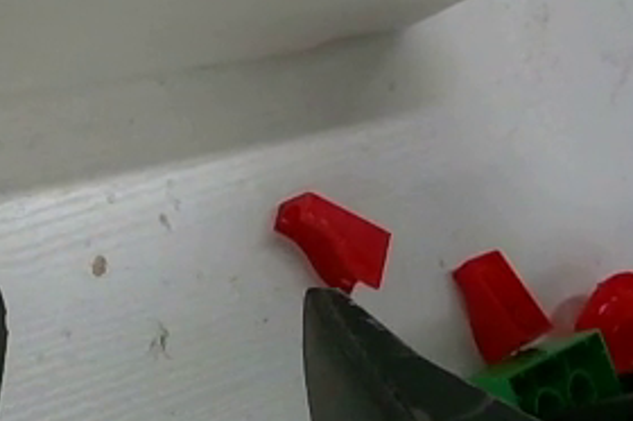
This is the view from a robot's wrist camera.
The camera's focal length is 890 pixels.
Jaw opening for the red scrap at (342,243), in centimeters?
approx. 2.1 centimeters
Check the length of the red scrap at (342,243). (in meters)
approx. 0.036 meters
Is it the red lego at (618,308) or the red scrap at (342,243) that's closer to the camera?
the red scrap
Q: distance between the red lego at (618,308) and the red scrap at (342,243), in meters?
approx. 0.118 meters
